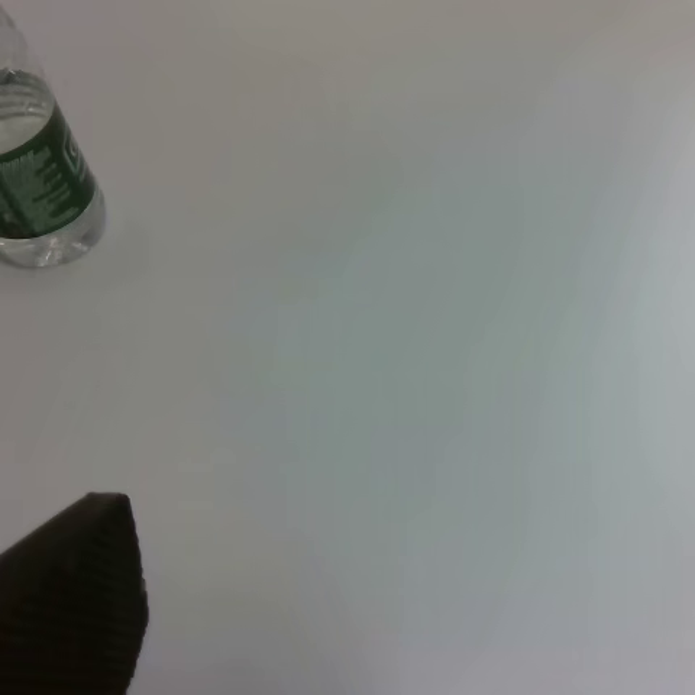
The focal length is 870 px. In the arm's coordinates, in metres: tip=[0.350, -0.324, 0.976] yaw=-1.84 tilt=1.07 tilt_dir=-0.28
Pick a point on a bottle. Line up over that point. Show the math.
Bottle: at (38, 187)
Where the gripper would land: below the image
Gap right in the image ≈ -0.194 m
Gap up in the image ≈ 0.263 m
Image right, in the arm's axes = (cos(yaw), sin(yaw)) = (cos(-1.84), sin(-1.84)) = (-0.266, -0.964)
Image up, in the arm's axes = (-sin(yaw), cos(yaw)) = (0.964, -0.266)
Move = gap right · image right + gap up · image up = -0.194 · (-0.266, -0.964) + 0.263 · (0.964, -0.266) = (0.305, 0.117) m
Target = tip + move = (0.350, -0.324) + (0.305, 0.117) = (0.655, -0.207) m
Distance to move = √(0.305² + 0.117²) = 0.327 m
Lined up to begin with (within 0.02 m)? 0.327 ≥ 0.02, so no
